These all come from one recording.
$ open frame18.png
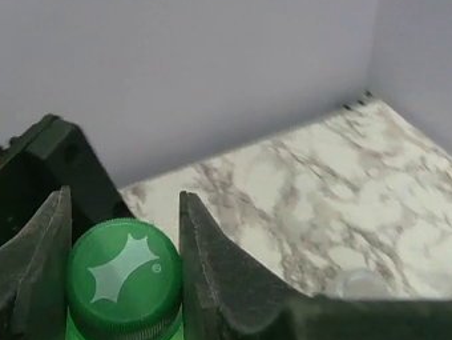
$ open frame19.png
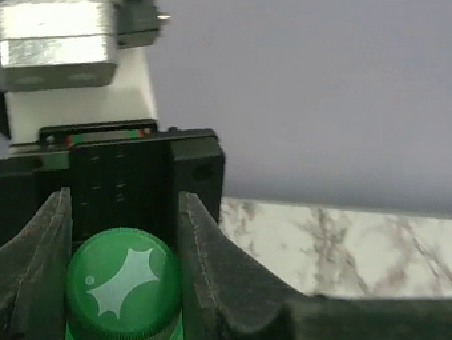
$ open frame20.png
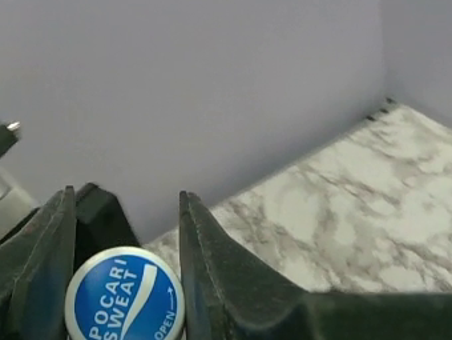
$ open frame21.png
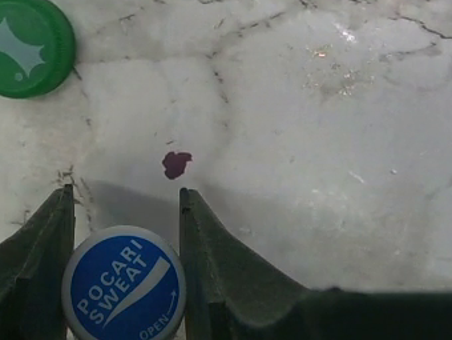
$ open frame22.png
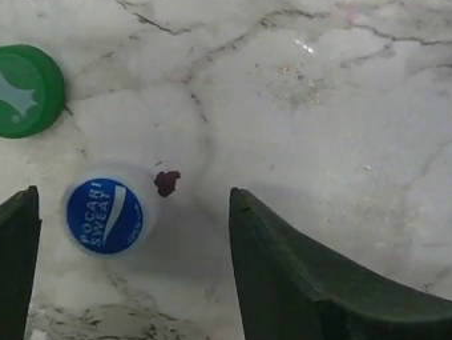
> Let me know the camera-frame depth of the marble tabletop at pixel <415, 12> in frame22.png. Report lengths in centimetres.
15.9 centimetres
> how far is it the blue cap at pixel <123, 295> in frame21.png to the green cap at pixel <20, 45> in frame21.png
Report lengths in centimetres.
7.3 centimetres
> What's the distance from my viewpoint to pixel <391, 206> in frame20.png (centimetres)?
79.9 centimetres
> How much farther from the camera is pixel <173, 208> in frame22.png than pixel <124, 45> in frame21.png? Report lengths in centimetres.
2.5 centimetres
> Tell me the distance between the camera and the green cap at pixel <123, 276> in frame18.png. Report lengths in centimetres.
12.0 centimetres
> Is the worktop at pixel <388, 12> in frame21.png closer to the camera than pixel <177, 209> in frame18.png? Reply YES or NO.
YES
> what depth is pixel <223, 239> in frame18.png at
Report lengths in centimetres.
10.6 centimetres
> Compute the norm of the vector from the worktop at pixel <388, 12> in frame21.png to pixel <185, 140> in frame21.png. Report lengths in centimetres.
6.7 centimetres
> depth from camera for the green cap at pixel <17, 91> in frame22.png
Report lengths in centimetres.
15.2 centimetres
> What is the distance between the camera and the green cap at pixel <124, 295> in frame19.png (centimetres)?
11.5 centimetres
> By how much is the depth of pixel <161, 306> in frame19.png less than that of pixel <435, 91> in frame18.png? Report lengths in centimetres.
75.6 centimetres
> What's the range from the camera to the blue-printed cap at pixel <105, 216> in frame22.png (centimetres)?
15.3 centimetres
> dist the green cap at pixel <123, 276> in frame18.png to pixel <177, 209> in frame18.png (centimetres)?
70.9 centimetres
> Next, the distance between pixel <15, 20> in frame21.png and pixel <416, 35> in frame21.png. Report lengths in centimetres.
11.1 centimetres
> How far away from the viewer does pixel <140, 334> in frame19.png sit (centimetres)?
11.4 centimetres
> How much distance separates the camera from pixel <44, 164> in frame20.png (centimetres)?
70.3 centimetres
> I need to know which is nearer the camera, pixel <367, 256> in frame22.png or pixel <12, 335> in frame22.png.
Pixel <12, 335> in frame22.png
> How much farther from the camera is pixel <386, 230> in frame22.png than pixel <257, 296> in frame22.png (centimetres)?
7.2 centimetres
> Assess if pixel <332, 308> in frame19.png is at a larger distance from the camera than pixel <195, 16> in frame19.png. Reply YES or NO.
NO
